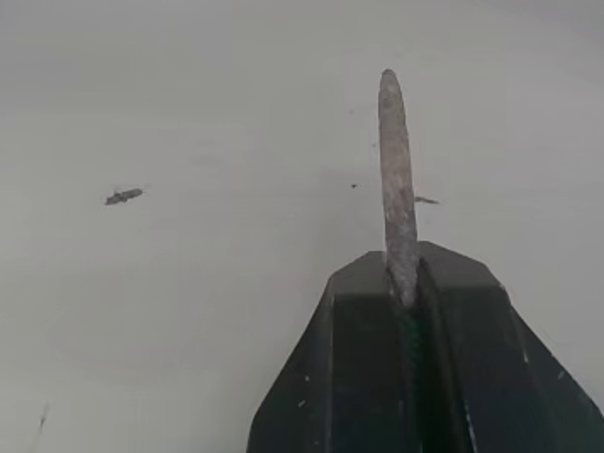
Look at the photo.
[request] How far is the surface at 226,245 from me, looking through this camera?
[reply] About 12.9 centimetres.
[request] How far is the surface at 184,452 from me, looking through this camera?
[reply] About 10.9 centimetres.
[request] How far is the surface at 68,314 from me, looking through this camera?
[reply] About 12.2 centimetres.
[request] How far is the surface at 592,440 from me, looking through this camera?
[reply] About 6.2 centimetres.
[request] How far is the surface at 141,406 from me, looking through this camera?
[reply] About 11.3 centimetres.
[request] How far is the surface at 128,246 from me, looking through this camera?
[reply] About 12.9 centimetres.
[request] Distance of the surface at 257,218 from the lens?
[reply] About 13.3 centimetres.
